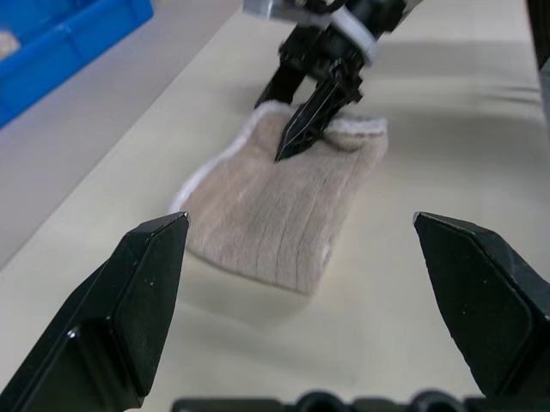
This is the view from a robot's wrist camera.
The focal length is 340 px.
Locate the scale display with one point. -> not in frame
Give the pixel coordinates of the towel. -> [275, 207]
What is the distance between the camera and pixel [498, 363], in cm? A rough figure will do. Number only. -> 7
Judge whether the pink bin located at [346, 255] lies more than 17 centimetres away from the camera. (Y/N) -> not in the image
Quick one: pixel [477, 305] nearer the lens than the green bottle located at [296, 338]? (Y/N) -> can't see any green bottle
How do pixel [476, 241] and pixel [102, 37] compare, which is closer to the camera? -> pixel [476, 241]
